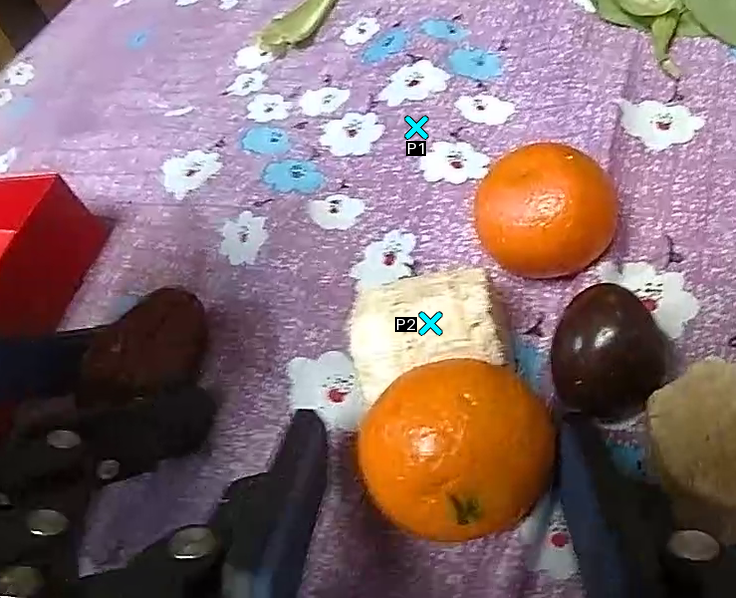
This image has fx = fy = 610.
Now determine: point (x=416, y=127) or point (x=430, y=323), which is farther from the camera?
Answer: point (x=416, y=127)
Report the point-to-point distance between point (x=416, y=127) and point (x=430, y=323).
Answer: 0.094m
